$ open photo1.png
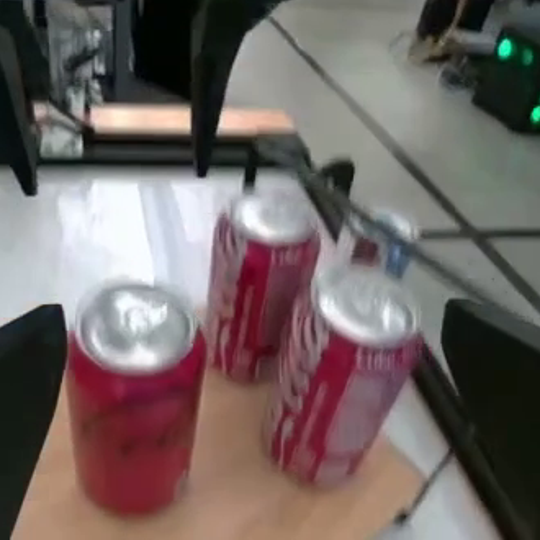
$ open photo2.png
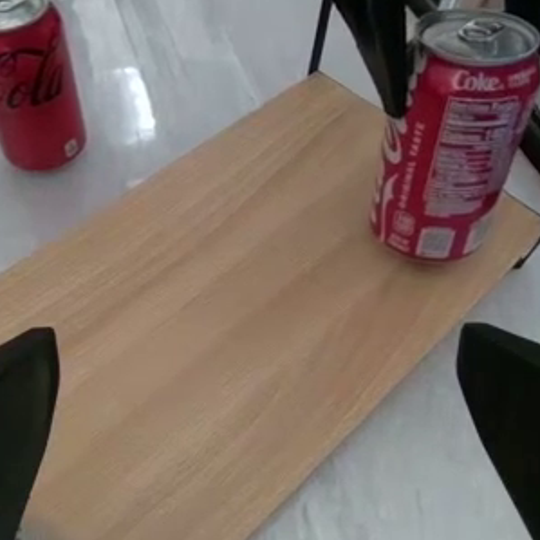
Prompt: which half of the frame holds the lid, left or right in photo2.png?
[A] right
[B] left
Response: B

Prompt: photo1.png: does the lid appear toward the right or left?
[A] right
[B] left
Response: B

